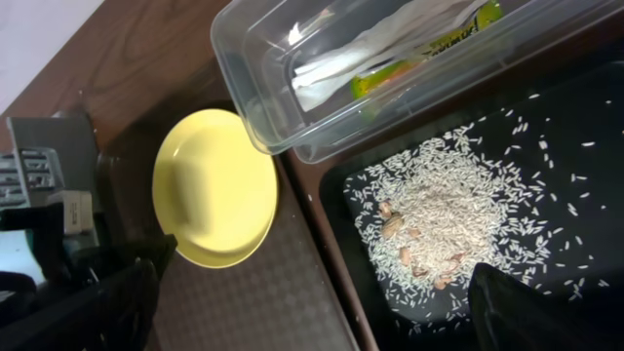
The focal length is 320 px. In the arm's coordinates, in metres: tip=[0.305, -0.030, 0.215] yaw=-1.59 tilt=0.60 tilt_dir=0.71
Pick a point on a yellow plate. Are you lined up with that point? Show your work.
Yellow plate: at (215, 178)
Where the gripper would land if it went straight down: (406, 213)
Gap right in the image ≈ -0.224 m
Gap up in the image ≈ 0.029 m
Image right, in the arm's axes = (cos(yaw), sin(yaw)) = (cos(-1.59), sin(-1.59)) = (-0.019, -1.000)
Image up, in the arm's axes = (-sin(yaw), cos(yaw)) = (1.000, -0.019)
Move = gap right * image right + gap up * image up = -0.224 * (-0.019, -1.000) + 0.029 * (1.000, -0.019) = (0.033, 0.223) m
Target = tip + move = (0.305, -0.030) + (0.033, 0.223) = (0.338, 0.193) m
Length of the move = sqrt(0.033^2 + 0.223^2) = 0.225 m
Lined up (within 0.02 m)? 0.225 >= 0.02, so no
